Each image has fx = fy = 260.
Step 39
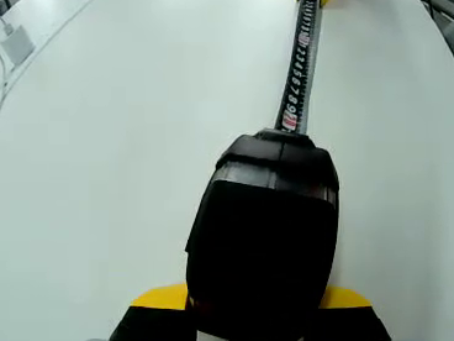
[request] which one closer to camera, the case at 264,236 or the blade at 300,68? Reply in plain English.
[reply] Should be the case.
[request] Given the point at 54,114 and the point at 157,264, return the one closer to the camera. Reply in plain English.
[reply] That would be the point at 157,264.
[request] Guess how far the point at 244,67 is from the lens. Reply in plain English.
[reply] 0.221 m.
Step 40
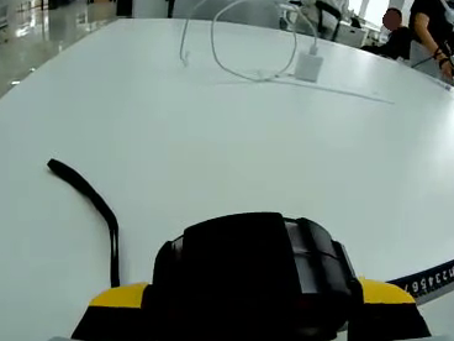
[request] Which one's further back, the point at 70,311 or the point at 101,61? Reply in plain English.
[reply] My answer is the point at 101,61.
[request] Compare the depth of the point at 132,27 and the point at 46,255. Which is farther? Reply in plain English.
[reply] The point at 132,27 is deeper.
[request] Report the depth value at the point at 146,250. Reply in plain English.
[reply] The camera is 0.168 m from the point at 146,250.
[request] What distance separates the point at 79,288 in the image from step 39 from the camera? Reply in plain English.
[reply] Looks like 0.145 m.
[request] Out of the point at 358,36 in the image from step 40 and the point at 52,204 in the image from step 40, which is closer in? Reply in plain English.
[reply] The point at 52,204 in the image from step 40 is in front.
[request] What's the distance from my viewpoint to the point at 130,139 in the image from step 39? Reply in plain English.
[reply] Its depth is about 0.196 m.
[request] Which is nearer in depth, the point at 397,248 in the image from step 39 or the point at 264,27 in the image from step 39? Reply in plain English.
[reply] That's the point at 397,248 in the image from step 39.
